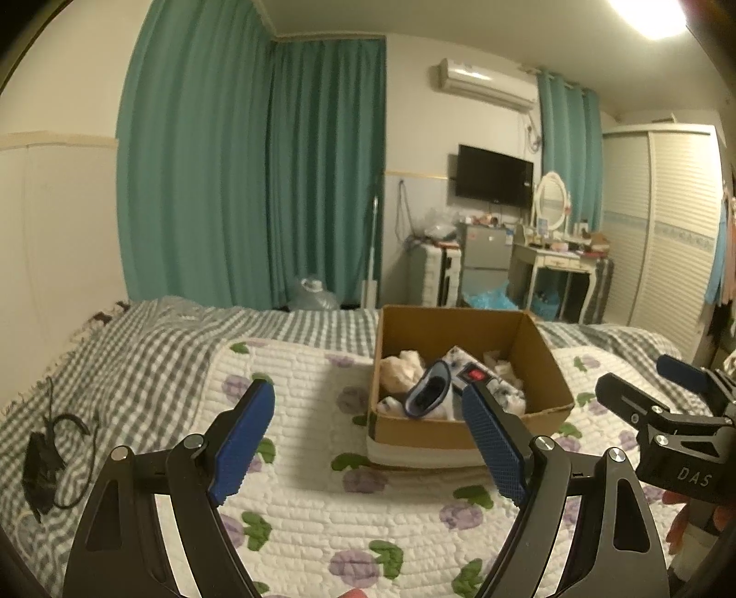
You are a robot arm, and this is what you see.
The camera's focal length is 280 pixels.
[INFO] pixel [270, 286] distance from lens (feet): 6.9
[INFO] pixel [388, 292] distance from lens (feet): 7.3
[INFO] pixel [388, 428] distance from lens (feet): 0.7
